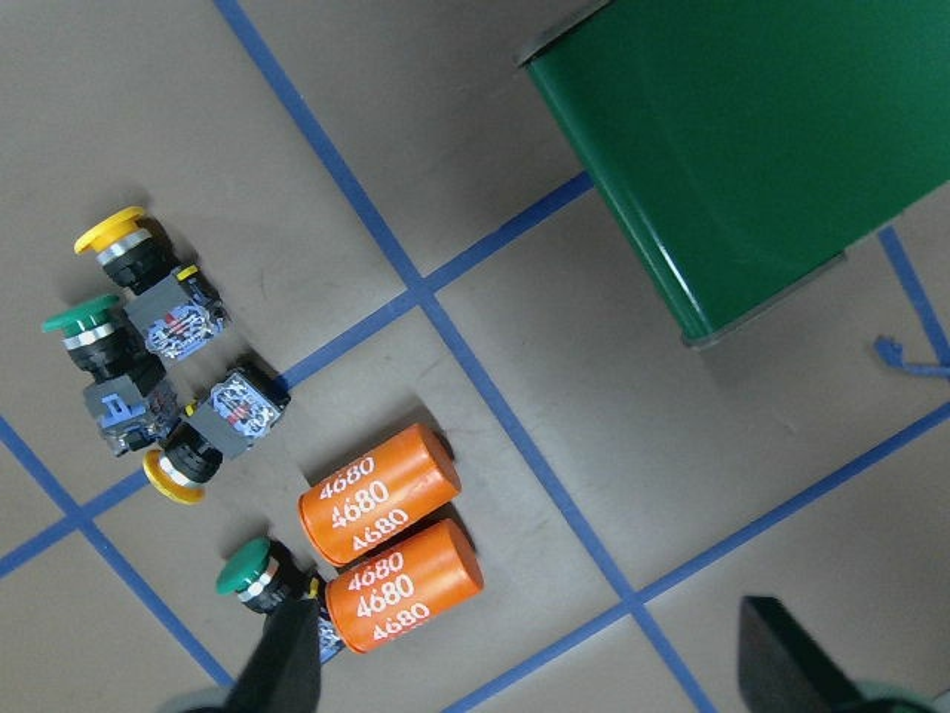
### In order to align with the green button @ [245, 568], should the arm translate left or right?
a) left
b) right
a

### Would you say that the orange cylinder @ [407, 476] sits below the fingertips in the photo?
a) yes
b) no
b

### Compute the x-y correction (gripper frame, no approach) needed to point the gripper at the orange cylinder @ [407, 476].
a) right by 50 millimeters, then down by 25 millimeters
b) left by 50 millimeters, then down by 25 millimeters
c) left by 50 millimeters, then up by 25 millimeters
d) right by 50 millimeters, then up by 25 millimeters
b

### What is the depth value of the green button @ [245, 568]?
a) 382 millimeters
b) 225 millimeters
a

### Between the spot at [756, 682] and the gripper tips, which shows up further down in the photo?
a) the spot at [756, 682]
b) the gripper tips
a

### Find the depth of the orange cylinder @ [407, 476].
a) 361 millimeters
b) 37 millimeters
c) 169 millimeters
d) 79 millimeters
a

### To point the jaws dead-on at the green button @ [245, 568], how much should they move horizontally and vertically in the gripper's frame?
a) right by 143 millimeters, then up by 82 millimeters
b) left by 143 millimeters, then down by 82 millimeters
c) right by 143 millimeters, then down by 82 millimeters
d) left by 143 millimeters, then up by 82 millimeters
b

